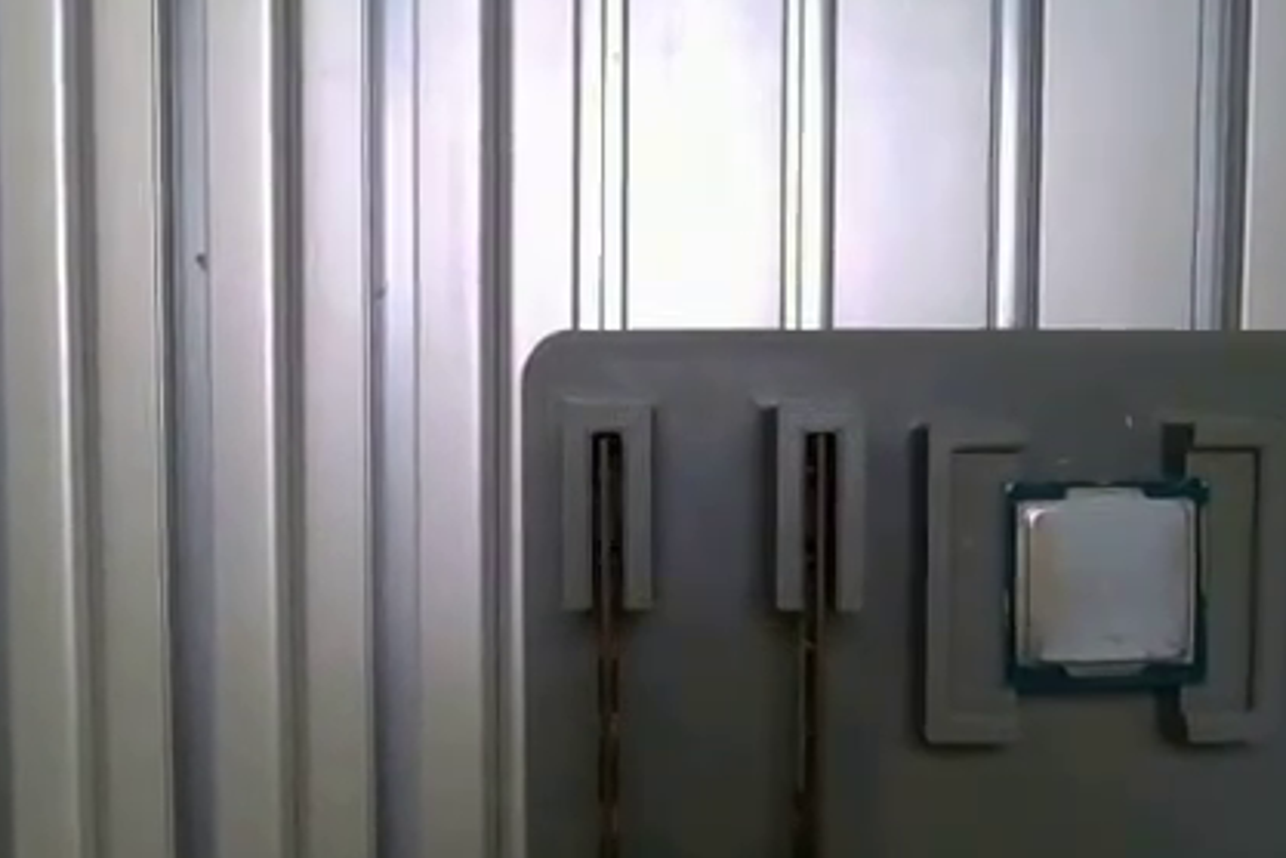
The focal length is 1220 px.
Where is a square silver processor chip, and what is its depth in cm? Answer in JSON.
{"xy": [1108, 557], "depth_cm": 21.4}
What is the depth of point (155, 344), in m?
0.23
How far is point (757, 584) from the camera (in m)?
0.23
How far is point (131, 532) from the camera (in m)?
0.23
